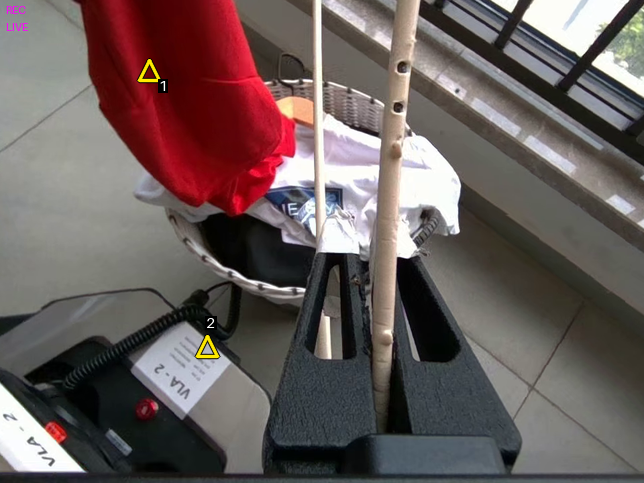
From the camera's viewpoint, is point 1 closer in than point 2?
Yes
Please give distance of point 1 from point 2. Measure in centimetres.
38.1 centimetres
